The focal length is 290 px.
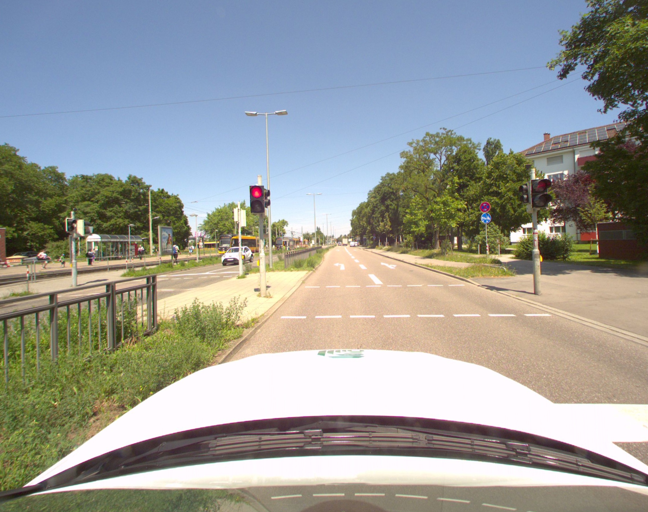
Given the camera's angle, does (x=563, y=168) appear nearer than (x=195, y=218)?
No

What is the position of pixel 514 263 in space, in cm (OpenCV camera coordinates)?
(1043, 37, 1521)

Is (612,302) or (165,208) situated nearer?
(612,302)

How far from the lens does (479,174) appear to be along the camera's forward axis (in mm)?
34443

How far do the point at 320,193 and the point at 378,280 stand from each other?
32308 mm

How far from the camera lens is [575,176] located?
28.3 metres

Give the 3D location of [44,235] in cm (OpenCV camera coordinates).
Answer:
(-5936, -453, 6396)

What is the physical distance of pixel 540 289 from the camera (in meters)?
7.93

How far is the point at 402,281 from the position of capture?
34.8ft

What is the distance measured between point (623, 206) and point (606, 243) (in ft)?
20.3

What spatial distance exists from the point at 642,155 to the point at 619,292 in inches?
329

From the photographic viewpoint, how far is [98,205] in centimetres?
5093

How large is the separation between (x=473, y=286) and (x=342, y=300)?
4.62m

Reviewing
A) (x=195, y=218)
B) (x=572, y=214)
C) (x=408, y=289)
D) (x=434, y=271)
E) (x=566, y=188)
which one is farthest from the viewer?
(x=572, y=214)

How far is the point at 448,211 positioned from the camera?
20579 mm

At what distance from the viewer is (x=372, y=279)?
38.1 feet

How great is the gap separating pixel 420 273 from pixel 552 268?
546cm

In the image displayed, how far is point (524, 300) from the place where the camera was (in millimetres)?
6985

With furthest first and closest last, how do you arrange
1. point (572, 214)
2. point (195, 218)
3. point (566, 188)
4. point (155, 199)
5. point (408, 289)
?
point (155, 199) → point (572, 214) → point (566, 188) → point (195, 218) → point (408, 289)

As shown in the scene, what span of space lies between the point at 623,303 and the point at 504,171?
84.4 feet

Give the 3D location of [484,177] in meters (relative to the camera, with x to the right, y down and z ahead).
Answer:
(18.04, -8.64, 30.76)

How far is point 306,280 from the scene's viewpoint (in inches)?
461
